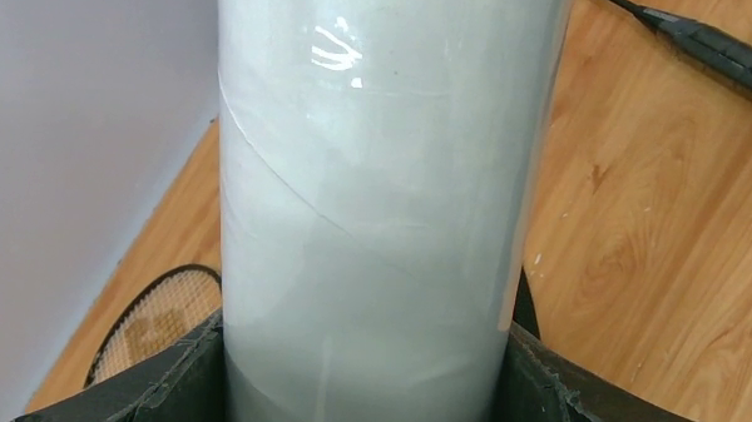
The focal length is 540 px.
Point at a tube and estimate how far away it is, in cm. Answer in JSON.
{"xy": [390, 45], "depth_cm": 7.8}
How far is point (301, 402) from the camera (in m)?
0.101
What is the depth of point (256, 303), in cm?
10.0
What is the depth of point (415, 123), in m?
0.082
